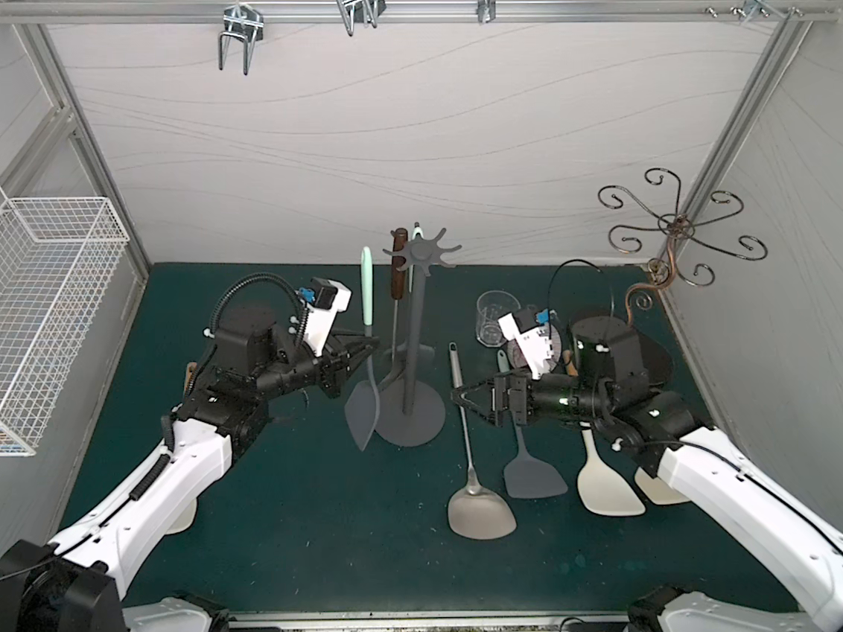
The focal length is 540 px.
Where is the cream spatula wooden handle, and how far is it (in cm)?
(603, 490), 88.3 cm
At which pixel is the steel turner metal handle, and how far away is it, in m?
(471, 505), 0.885 m
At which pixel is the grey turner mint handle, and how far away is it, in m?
(526, 477), 0.899 m
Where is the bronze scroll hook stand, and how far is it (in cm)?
(682, 228), 85.3 cm
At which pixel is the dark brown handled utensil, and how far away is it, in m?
(398, 234), 0.708 m
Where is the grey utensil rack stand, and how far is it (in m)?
(398, 403), 0.994 m
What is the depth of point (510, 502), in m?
0.875
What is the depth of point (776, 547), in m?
0.460
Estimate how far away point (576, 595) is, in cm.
80.7
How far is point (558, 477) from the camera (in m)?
0.892
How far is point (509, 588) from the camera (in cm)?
81.6
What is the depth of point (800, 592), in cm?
44.8
